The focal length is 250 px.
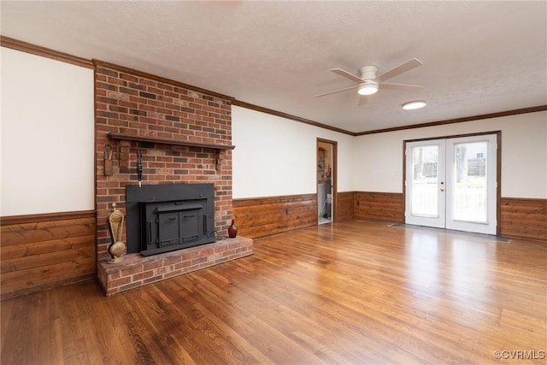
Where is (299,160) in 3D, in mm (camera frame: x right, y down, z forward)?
(568, -484, 5480)

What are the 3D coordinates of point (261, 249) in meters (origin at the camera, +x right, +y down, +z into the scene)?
(-0.20, 1.06, 4.01)

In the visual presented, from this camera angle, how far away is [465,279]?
2760 millimetres

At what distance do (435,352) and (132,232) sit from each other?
310cm

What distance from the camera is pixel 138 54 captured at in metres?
2.64

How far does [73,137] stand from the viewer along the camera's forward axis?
2711 mm

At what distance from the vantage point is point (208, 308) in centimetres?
221

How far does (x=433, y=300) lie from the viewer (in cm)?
231

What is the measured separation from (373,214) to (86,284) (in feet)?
20.4

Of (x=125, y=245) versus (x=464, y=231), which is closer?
(x=125, y=245)

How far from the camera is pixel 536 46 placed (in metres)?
2.42

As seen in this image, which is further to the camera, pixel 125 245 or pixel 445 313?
pixel 125 245

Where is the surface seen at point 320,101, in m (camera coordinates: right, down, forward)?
(0.79, -1.36, 4.20)

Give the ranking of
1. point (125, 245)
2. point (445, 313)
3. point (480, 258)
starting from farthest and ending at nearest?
point (480, 258), point (125, 245), point (445, 313)

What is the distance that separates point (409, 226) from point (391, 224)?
1.26 feet

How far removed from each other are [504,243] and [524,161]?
1.63m

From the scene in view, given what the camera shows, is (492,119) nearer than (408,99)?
No

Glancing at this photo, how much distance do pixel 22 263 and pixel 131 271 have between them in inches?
38.7

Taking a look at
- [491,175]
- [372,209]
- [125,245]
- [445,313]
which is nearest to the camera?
[445,313]

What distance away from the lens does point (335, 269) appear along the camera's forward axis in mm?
3098

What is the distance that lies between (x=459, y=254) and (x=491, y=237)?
177 centimetres

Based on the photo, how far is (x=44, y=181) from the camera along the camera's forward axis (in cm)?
255

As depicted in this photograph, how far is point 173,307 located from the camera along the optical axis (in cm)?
222
